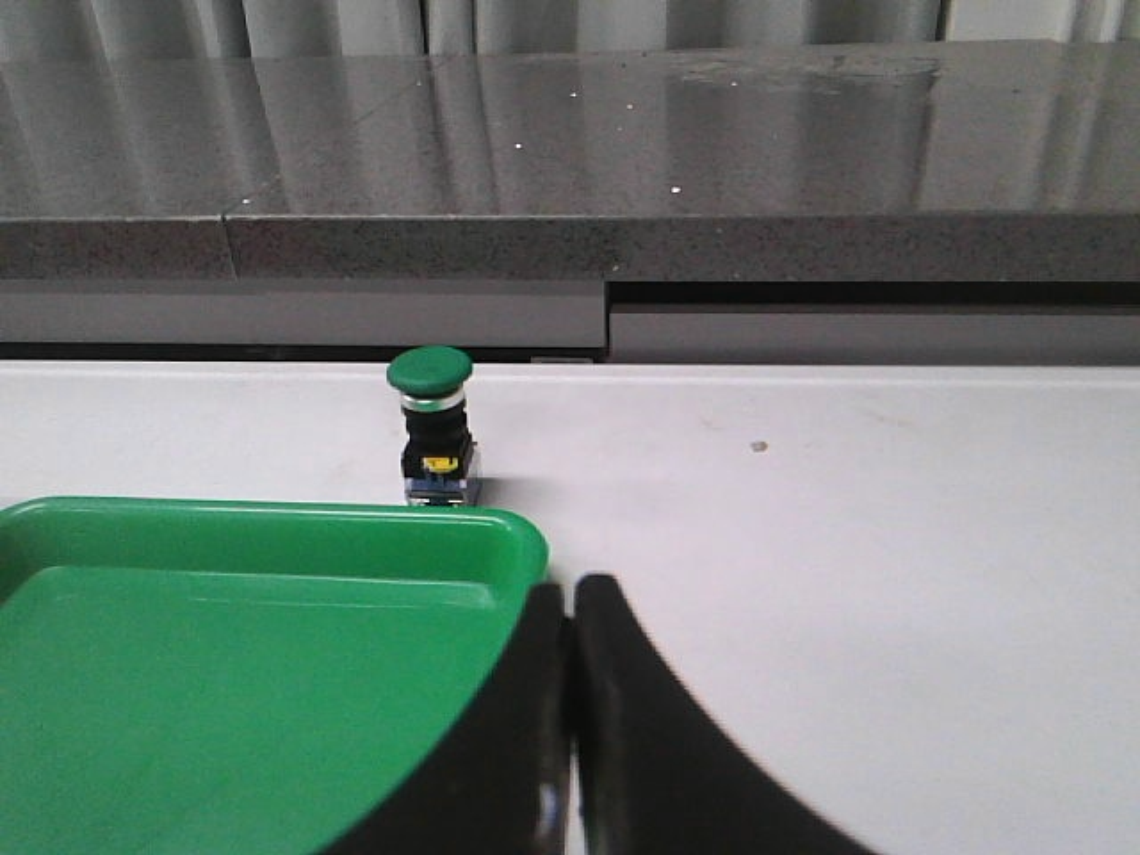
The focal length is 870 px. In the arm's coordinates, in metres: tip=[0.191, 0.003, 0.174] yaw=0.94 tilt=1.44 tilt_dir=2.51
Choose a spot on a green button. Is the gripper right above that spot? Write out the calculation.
Green button: pixel (424, 373)
Going straight down, the gripper lands: below the picture
Gap right in the picture ~ -0.068 m
Gap up in the picture ~ 0.260 m
Picture right, in the arm's axes = (cos(yaw), sin(yaw)) = (cos(0.94), sin(0.94)) = (0.590, 0.808)
Picture up, in the arm's axes = (-sin(yaw), cos(yaw)) = (-0.808, 0.590)
Move = gap right * picture right + gap up * picture up = -0.068 * (0.590, 0.808) + 0.260 * (-0.808, 0.590) = (-0.250, 0.098) m
New position = tip + move = (0.191, 0.003) + (-0.250, 0.098) = (-0.059, 0.101) m
Length of the move = sqrt((-0.250)**2 + 0.098**2) = 0.269 m
Lined up (within 0.02 m)? 0.269 >= 0.02, so no
